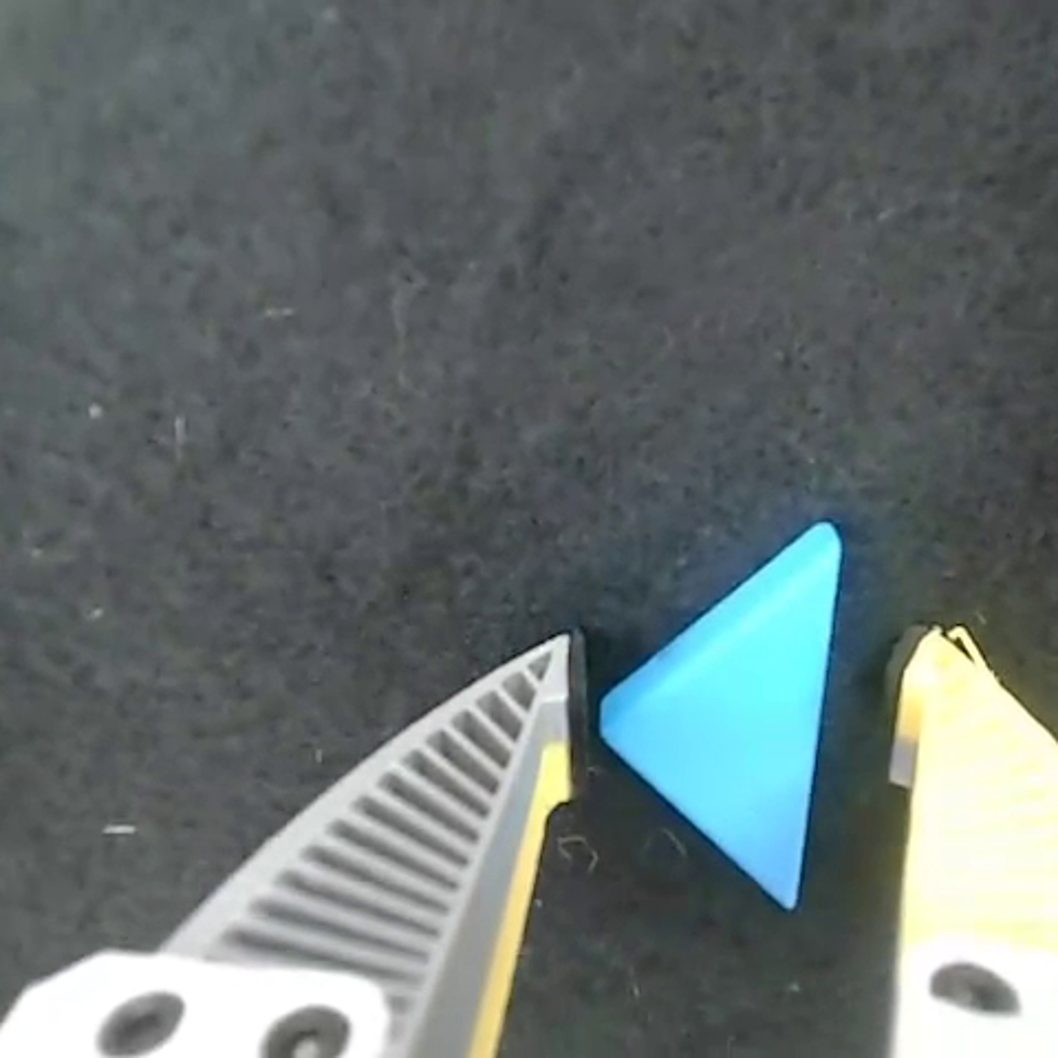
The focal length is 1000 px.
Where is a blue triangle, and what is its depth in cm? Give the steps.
Pixel: (732, 710)
Endpoints: (613, 689), (821, 717)
Apparent size = sqrt((821 - 613)^2 + (717 - 689)^2) = 210 px
True size: about 2.5 cm
Depth = focal length * true size / apparent size = 1000 * 2.5 / 210 = 11.9 cm
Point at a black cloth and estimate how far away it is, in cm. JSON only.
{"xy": [611, 267], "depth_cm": 10.3}
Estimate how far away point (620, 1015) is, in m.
0.137
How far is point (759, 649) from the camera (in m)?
0.115
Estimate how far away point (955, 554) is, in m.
0.115
